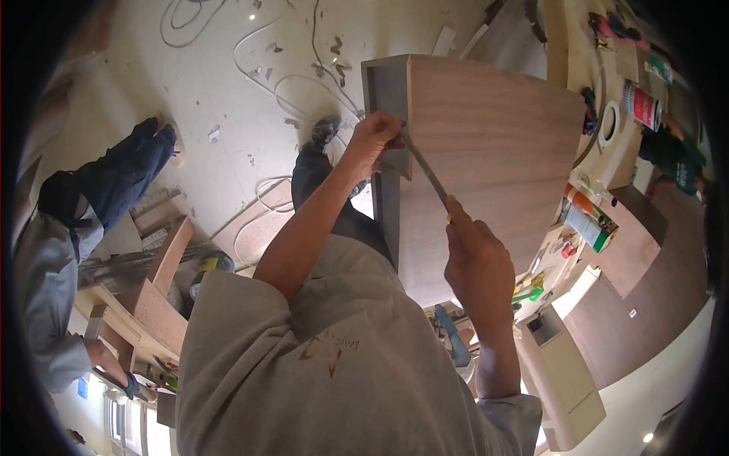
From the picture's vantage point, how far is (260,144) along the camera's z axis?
1029 mm

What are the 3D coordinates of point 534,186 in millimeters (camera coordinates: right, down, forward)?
(445, -143, 496)

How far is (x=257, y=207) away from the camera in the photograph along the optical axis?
1238mm

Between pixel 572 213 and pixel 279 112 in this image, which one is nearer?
pixel 572 213

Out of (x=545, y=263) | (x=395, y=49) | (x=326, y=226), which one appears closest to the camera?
(x=326, y=226)

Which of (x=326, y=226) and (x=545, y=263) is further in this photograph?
(x=545, y=263)

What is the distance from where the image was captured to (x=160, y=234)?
1.08 m

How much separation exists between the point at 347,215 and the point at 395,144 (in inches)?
24.89

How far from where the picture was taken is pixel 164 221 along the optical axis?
3.458ft

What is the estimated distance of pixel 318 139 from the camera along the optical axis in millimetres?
1002

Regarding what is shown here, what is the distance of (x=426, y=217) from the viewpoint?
0.47m

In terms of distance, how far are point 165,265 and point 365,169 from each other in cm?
116.4

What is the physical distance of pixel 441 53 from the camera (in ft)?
2.87

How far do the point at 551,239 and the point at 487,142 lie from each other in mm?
703

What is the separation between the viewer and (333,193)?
0.37 metres

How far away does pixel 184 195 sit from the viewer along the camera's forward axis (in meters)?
1.06

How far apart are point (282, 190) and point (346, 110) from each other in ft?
1.83

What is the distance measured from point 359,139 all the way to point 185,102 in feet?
3.59

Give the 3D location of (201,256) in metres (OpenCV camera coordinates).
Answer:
(-1.151, 0.115, 1.303)

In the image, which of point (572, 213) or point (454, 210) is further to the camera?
point (572, 213)

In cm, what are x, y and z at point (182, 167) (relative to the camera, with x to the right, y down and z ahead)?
(-104.1, -40.6, 94.9)

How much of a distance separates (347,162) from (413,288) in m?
0.41

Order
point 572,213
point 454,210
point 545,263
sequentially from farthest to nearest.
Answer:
point 545,263
point 572,213
point 454,210
